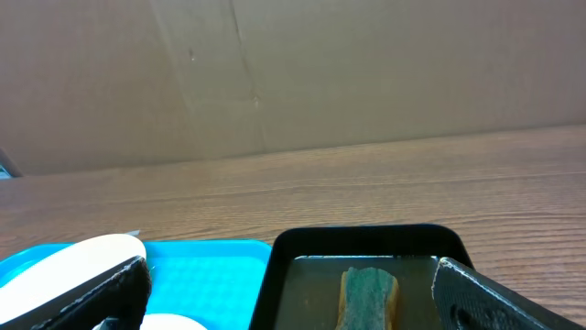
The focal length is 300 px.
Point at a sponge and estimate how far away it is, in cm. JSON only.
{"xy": [369, 287], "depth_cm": 26.5}
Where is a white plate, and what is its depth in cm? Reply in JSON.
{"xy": [71, 266], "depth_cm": 37.0}
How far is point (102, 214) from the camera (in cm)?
53.4
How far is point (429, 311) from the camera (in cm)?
26.5
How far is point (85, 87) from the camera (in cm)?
64.9
